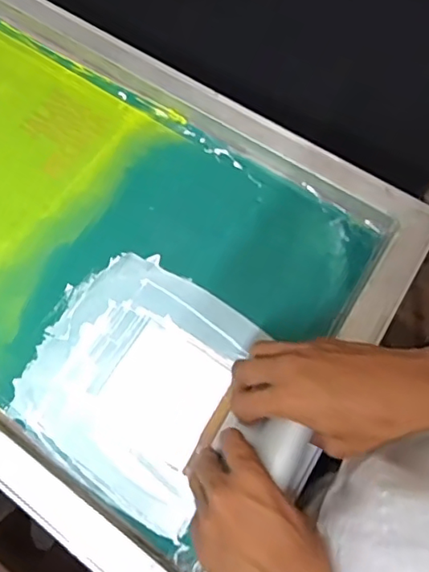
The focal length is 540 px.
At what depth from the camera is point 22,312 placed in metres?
0.521

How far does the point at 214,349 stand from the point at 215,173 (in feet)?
0.661

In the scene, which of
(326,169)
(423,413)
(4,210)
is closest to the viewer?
(423,413)

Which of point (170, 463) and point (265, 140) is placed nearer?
point (170, 463)

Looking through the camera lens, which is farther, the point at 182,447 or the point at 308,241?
the point at 308,241

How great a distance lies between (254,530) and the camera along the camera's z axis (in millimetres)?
346

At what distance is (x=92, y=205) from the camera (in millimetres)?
569

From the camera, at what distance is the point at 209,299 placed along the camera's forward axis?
0.560 meters

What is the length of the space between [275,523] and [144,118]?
454 millimetres

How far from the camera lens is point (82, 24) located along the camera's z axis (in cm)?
63.2

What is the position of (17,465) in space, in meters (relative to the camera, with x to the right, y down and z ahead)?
(-0.169, 0.150, 0.445)

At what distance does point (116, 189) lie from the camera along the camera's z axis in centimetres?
58.2

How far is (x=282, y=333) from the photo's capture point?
0.559 metres

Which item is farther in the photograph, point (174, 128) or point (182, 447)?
point (174, 128)

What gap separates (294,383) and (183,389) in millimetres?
157

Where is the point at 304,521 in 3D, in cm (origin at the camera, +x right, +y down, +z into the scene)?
(4.9, 14.1, 35.9)

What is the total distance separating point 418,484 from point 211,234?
316 mm

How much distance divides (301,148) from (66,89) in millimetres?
288

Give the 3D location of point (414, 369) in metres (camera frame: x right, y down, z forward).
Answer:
(0.123, 0.050, 0.385)

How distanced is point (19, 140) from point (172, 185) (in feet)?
0.616

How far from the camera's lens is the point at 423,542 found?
31.0 cm

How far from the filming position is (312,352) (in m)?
0.409

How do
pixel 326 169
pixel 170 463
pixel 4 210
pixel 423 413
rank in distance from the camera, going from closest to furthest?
pixel 423 413 → pixel 170 463 → pixel 4 210 → pixel 326 169
